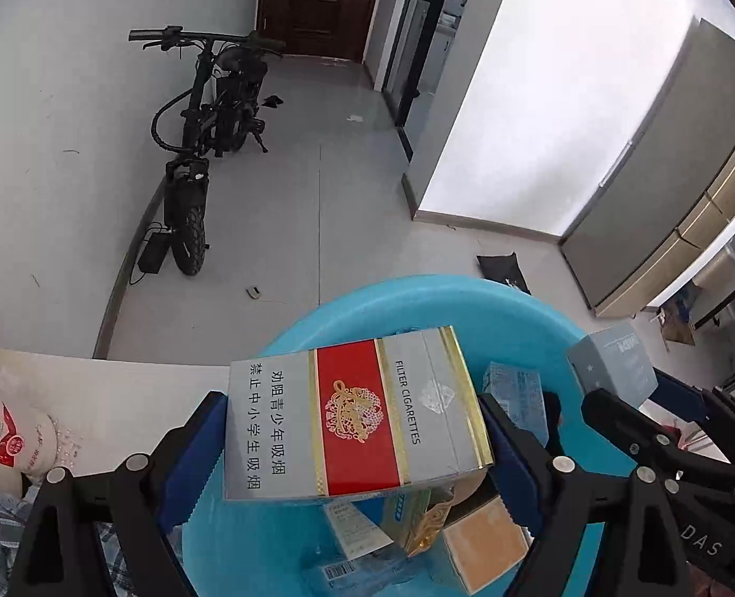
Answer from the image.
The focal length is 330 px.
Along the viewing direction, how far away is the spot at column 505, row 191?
142cm

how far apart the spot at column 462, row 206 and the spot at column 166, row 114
153cm

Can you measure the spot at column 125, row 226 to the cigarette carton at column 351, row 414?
134cm

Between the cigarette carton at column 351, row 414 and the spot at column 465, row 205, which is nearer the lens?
The cigarette carton at column 351, row 414

